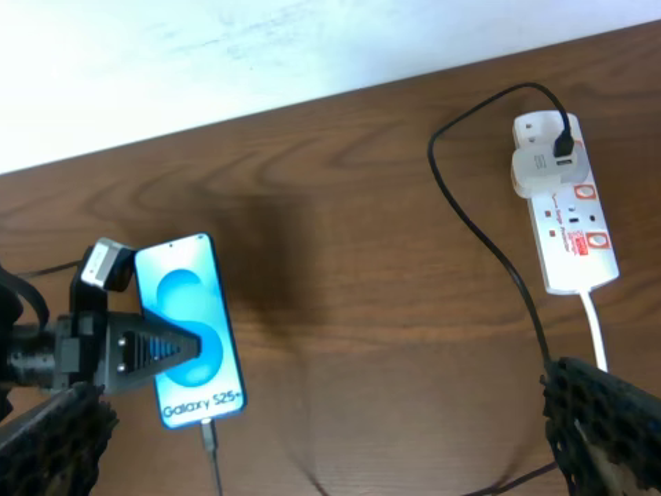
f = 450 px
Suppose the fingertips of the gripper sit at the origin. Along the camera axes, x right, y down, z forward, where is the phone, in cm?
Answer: (-9.2, 8.4, 27.9)
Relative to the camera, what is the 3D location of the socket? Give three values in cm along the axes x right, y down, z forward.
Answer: (26.4, -1.7, 45.2)
